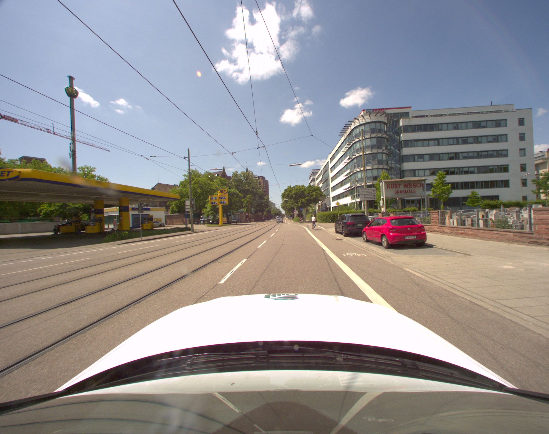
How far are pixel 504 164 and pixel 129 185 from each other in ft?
217

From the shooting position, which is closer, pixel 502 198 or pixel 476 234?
pixel 476 234

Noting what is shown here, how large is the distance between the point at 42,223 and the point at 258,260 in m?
56.1

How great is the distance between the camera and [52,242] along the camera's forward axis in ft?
57.7

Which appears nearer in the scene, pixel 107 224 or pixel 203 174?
pixel 107 224

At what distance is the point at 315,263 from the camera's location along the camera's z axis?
674 cm

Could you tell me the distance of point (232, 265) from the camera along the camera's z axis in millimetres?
6560

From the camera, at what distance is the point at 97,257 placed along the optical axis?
9.32 metres

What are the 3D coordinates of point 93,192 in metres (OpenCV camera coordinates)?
(-20.56, -2.53, 22.86)

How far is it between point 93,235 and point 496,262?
32.2 m

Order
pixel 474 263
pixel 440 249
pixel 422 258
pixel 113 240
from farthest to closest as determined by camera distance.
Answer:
pixel 113 240
pixel 440 249
pixel 422 258
pixel 474 263

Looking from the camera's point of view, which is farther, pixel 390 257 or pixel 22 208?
pixel 22 208

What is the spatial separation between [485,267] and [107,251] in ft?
53.7

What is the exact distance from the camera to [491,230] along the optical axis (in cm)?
874

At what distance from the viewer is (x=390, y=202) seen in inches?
1464

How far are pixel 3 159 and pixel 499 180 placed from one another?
10343 centimetres

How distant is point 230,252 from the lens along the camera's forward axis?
9310mm

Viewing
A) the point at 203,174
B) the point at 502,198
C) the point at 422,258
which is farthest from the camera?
the point at 203,174

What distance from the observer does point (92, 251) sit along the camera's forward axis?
475 inches

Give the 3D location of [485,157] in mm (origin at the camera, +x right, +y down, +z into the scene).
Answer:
(42581, -11806, 42189)

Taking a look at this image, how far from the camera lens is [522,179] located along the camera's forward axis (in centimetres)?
4179

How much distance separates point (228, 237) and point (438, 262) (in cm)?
1366

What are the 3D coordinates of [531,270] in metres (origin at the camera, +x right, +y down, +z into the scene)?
(5.96, 1.28, 4.83)
